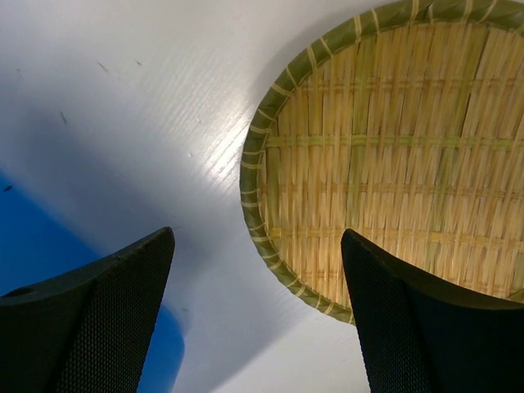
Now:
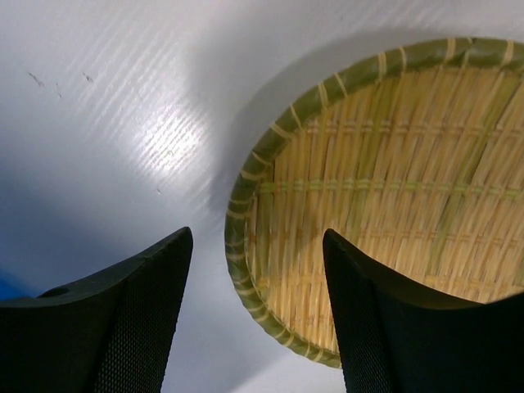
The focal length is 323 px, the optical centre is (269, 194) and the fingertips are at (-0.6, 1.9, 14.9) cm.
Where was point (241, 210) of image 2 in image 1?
[252, 161]
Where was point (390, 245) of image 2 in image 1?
[392, 200]
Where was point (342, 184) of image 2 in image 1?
[340, 139]
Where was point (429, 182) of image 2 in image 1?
[421, 136]
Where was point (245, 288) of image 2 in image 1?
[259, 236]
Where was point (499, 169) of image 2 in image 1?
[487, 119]
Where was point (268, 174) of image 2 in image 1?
[273, 129]
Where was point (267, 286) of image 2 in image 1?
[279, 237]
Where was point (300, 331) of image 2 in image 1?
[312, 283]
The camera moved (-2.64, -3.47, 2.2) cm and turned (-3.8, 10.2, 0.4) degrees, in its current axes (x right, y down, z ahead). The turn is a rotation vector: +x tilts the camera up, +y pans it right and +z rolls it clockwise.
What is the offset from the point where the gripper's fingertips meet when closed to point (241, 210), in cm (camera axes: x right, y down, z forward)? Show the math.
Match in image 1: (252, 161)
Lens distortion: small
Without the rotation = (252, 161) rotated by (3.8, -10.2, -0.4) degrees = (192, 138)
Disparity in y = 138 - 210 = -72 px
Pixels from centre = 138 - 194 = -56 px
Depth = (focal length × move down - pixels from centre × move ahead) / disparity = (323 × (-3.47) - (-56) × 2.2) / (-72) = (-1120.81 - (-123.2)) / (-72) = -997.61 / (-72) = 13.9 cm
Right of the camera = (x - centre x) × depth / focal length = (241 - 269) × 13.9 / 323 = -1.2 cm
Down from the camera = (y - centre y) × depth / focal length = (210 - 194) × 13.9 / 323 = 0.7 cm
From the fingertips = (right, down, depth) - fingertips = (-1.2, 0.7, 13.9) - (-0.6, 1.9, 14.9) = (-0.6, -1.2, -1.0) cm
Between the fingers? maybe
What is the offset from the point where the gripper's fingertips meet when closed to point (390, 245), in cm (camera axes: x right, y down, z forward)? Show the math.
Match in image 1: (392, 200)
Lens distortion: small
Without the rotation = (392, 200) rotated by (3.8, -10.2, -0.4) degrees = (330, 178)
Disparity in y = 178 - 245 = -67 px
Pixels from centre = 178 - 194 = -16 px
Depth = (focal length × move down - pixels from centre × move ahead) / disparity = (323 × (-3.47) - (-16) × 2.2) / (-67) = (-1120.81 - (-35.2)) / (-67) = -1085.61 / (-67) = 16.2 cm
Right of the camera = (x - centre x) × depth / focal length = (390 - 269) × 16.2 / 323 = 6.1 cm
Down from the camera = (y - centre y) × depth / focal length = (245 - 194) × 16.2 / 323 = 2.6 cm
From the fingertips = (right, down, depth) - fingertips = (6.1, 2.6, 16.2) - (-0.6, 1.9, 14.9) = (6.7, 0.7, 1.3) cm
Between the fingers? no
